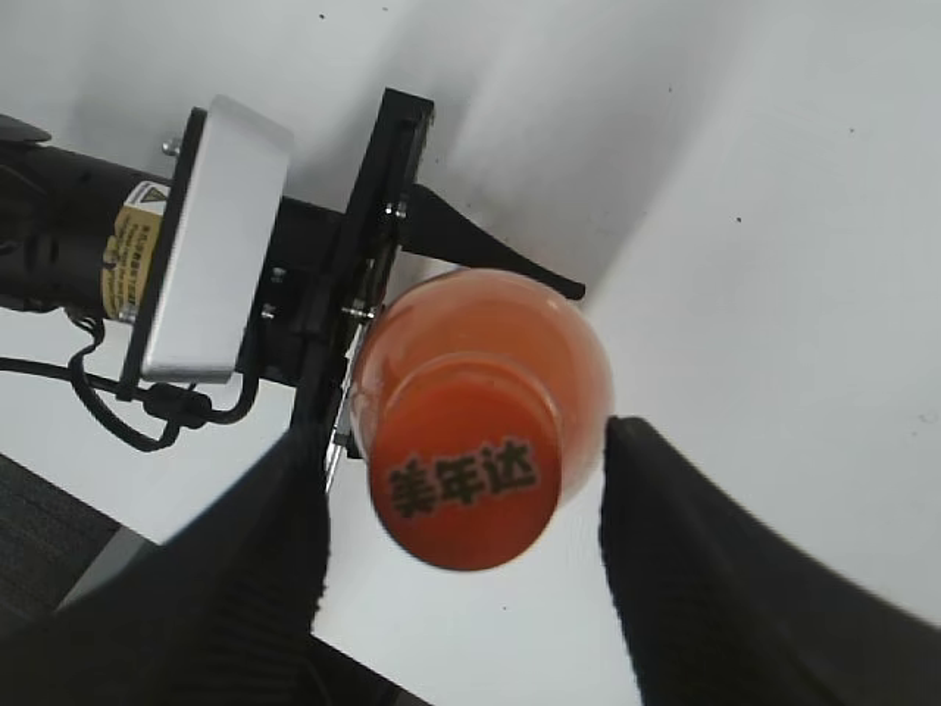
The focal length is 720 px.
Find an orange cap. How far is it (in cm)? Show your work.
Pixel: (465, 466)
Edges: (454, 569), (477, 358)
Apparent span = sqrt((477 - 454)^2 + (569 - 358)^2) = 212 px
Actual span: about 3.0 cm
Distance = focal length * actual span / apparent span = 720 * 3.0 / 212 = 10.2 cm
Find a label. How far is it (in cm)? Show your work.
Pixel: (128, 250)
Edges: (112, 318), (146, 181)
Apparent span = sqrt((146 - 112)^2 + (318 - 181)^2) = 141 px
Actual span: about 4.9 cm
Distance = focal length * actual span / apparent span = 720 * 4.9 / 141 = 25.0 cm
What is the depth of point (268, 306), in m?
0.230
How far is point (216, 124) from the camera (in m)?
0.175
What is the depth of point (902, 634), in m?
0.065
